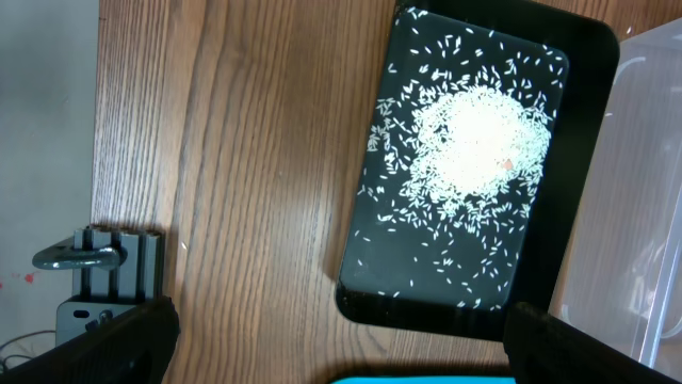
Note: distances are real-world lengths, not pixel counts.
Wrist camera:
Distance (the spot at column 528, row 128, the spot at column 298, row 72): 0.209 m
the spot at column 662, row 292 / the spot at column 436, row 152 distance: 0.291 m
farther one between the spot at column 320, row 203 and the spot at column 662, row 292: The spot at column 662, row 292
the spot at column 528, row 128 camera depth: 0.310 m
